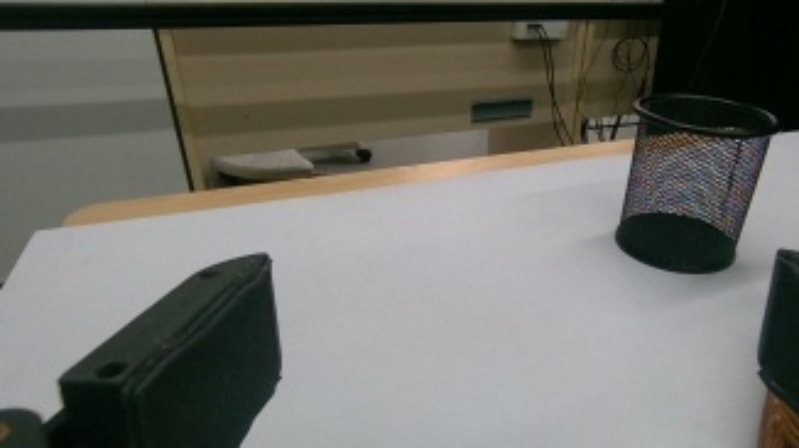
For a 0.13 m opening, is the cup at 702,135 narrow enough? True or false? True.
